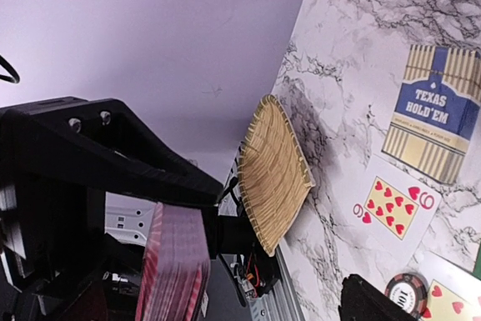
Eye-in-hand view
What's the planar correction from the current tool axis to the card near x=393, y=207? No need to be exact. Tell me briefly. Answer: Go 140 mm right and 41 mm down.
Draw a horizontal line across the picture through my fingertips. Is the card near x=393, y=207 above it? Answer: Yes.
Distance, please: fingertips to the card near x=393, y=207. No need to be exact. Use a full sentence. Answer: Measured at the fingertips, my distance to the card near x=393, y=207 is 178 mm.
